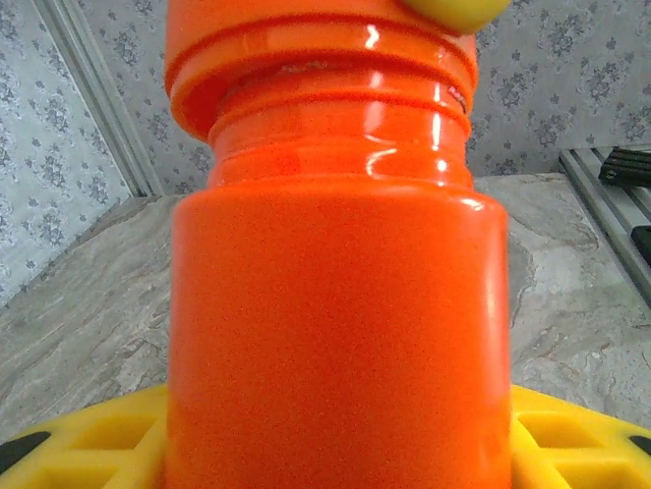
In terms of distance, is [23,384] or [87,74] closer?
[23,384]

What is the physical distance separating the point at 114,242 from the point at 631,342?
0.64 metres

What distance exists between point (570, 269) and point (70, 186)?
0.70m

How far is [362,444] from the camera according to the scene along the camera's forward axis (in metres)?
0.04

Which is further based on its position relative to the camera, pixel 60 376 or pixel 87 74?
pixel 87 74

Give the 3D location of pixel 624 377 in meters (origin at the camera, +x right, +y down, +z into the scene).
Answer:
(0.226, 0.102, 0.304)

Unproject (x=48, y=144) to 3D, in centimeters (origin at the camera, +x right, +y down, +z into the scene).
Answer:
(-41.9, -15.0, 58.7)

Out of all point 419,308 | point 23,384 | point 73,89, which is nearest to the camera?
point 419,308

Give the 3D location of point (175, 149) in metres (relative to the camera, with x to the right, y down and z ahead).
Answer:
(-0.280, -0.173, 0.718)

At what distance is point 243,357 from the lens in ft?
0.15

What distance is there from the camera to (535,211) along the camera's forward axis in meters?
0.49

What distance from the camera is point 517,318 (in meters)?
0.37

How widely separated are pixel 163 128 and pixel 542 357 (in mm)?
667

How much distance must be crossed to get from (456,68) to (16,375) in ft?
1.68

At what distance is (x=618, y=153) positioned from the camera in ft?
1.72

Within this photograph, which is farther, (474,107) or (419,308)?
(474,107)

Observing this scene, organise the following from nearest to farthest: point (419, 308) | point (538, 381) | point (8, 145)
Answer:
point (419, 308)
point (538, 381)
point (8, 145)

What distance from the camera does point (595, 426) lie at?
0.06 meters

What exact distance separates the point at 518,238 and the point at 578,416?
429 millimetres

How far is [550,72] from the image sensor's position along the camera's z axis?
0.55m

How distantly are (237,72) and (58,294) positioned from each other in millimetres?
574

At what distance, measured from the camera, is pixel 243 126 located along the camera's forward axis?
5.4cm

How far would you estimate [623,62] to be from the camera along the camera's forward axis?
526 millimetres
